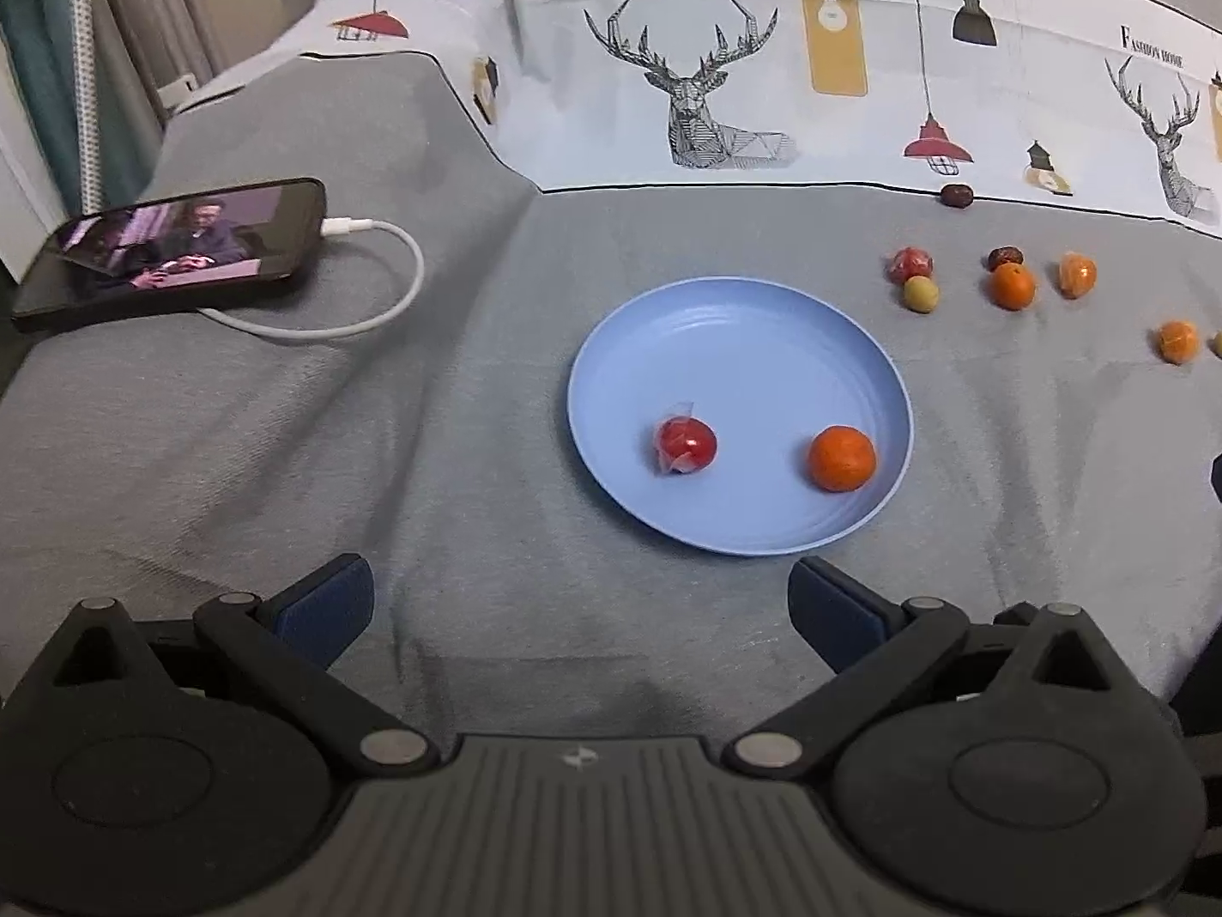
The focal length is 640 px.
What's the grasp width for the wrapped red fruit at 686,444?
3.4 centimetres
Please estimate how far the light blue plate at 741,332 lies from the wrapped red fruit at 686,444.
10.8 centimetres
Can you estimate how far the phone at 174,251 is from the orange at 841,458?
34.0 centimetres
